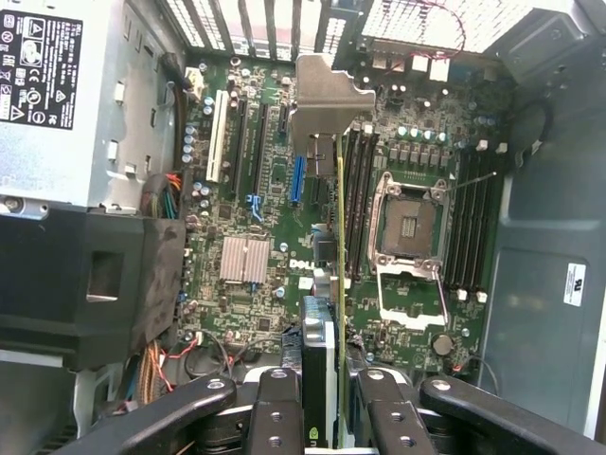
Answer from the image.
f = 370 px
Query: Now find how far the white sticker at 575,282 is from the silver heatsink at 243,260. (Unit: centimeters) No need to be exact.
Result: 27 centimeters
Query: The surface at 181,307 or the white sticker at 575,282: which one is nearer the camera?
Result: the white sticker at 575,282
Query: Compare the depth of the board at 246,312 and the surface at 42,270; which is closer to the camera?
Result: the surface at 42,270
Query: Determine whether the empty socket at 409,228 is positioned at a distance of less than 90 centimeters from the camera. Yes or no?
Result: yes
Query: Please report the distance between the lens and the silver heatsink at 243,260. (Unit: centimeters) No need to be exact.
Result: 36 centimeters
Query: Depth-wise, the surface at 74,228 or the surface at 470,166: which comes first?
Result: the surface at 74,228
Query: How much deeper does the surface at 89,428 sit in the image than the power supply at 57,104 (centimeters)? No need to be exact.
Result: 4 centimeters
